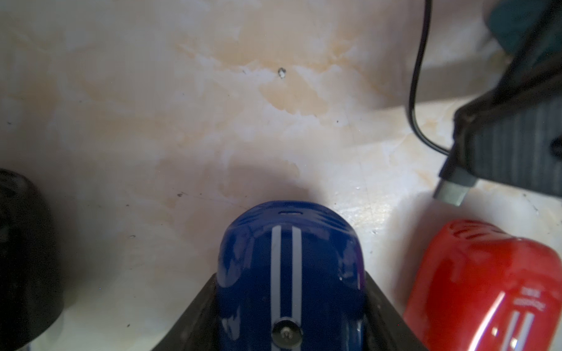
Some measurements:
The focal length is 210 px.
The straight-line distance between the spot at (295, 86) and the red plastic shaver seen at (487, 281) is one hundred five millimetres.
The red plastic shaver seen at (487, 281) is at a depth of seventy-nine millimetres.
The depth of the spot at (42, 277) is seventy-nine millimetres.
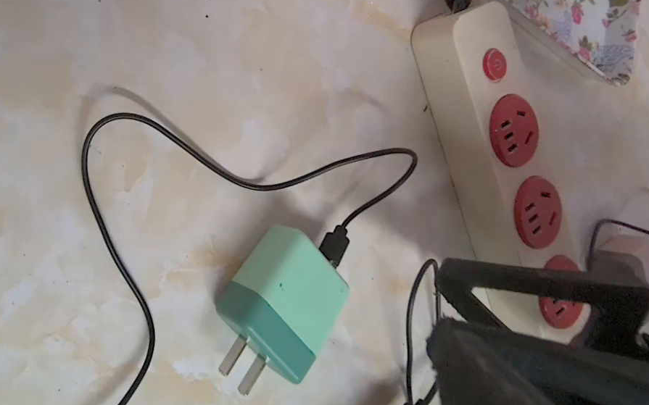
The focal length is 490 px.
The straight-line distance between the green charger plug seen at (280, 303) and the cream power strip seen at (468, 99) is one hundred forty-six millimetres.
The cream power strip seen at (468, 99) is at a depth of two hundred seventy-nine millimetres.
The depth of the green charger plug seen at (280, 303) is two hundred eleven millimetres.
